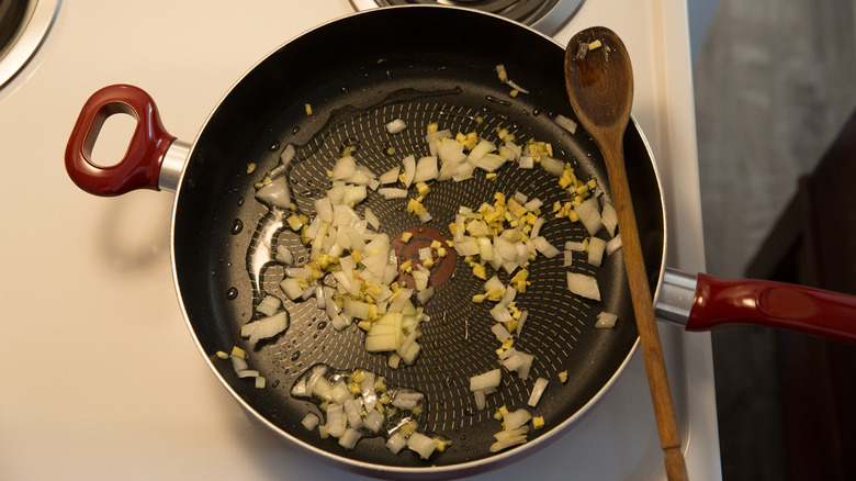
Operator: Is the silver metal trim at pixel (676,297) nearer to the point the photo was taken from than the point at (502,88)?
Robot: yes
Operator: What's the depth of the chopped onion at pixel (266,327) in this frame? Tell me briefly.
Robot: The camera is separated from the chopped onion at pixel (266,327) by 556 mm.
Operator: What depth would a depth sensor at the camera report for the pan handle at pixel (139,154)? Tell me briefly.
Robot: Measured from the camera, the pan handle at pixel (139,154) is 514 mm away.
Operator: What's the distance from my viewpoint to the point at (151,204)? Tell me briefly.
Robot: Seen from the camera, the point at (151,204) lies at a depth of 580 mm.
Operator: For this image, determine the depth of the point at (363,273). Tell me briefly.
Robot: From the lens, the point at (363,273) is about 562 mm away.
